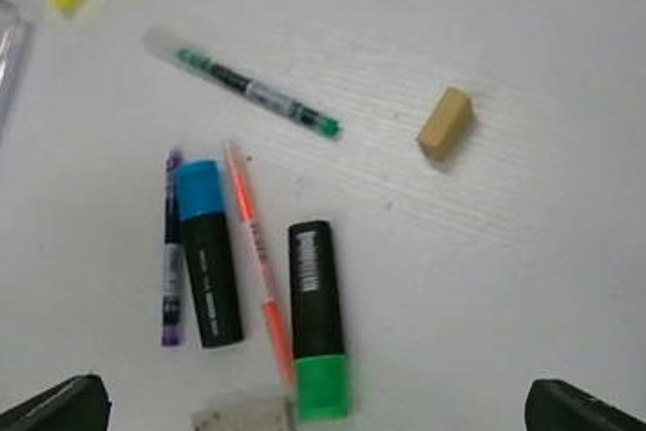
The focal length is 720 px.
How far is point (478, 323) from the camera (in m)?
0.357
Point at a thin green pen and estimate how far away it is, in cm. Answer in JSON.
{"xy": [163, 44], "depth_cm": 43.8}
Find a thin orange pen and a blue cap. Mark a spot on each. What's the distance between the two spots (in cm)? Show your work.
Thin orange pen: at (239, 180), depth ≈ 40.0 cm
Blue cap: at (199, 180), depth ≈ 39.8 cm
Gap across the image ≈ 2.2 cm
Depth gap = 40.0 - 39.8 = 0.2 cm
Distance = √(gap across the image² + depth gap²) = √(2.2² + 0.2²) = 2.2 cm
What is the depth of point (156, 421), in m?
0.400
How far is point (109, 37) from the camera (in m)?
0.452
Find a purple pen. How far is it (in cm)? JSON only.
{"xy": [171, 276], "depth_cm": 40.5}
